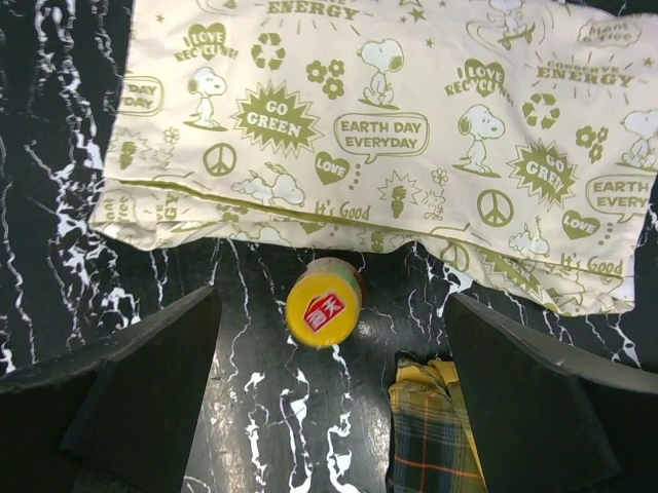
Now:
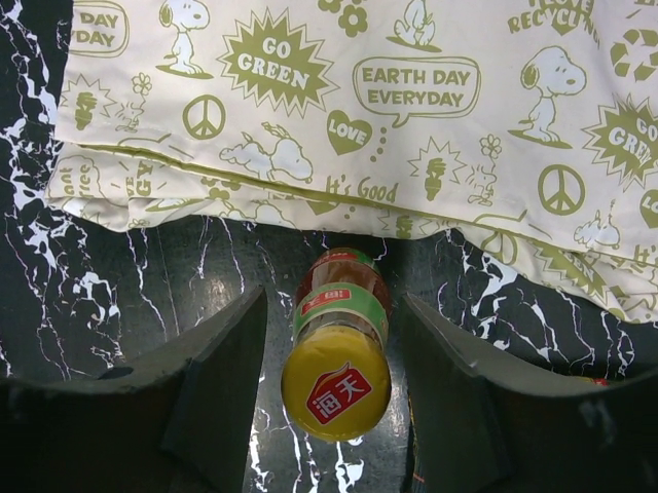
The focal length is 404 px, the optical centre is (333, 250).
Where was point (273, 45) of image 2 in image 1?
[274, 106]
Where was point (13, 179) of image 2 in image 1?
[59, 211]
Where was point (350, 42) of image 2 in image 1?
[331, 103]
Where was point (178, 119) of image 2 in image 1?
[199, 161]
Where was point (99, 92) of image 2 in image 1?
[139, 141]
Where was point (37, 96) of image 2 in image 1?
[85, 146]
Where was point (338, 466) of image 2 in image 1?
[329, 457]
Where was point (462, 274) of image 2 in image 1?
[427, 282]
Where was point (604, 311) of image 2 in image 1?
[544, 310]
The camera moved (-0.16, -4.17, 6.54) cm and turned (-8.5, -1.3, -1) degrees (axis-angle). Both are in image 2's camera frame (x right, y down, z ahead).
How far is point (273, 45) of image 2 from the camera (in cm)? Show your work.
Match in image 1: (274, 106)
Lens distortion: small
Without the rotation = (274, 106) rotated by (8.5, 1.3, 1) degrees = (283, 34)
Shift in y = 34 − 45 = -11 px
Pixels from centre = 34 − 250 = -216 px
Depth = (focal length × move down − pixels from centre × move ahead) / shift = (404 × (-4.17) − (-216) × 6.54) / (-11) = (-1684.68 − (-1412.64)) / (-11) = -272.04 / (-11) = 24.7 cm
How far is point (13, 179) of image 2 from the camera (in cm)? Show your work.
Match in image 1: (59, 211)
Lens distortion: small
Without the rotation = (59, 211) rotated by (8.5, 1.3, 1) degrees = (66, 145)
Shift in x = 66 − 13 = 53 px
Pixels from centre = 66 − 333 = -267 px
Depth = (focal length × move right − pixels from centre × move ahead) / shift = (404 × (-0.16) − (-267) × 6.54) / 53 = (-64.64 − (-1746.18)) / 53 = 1681.54 / 53 = 31.7 cm
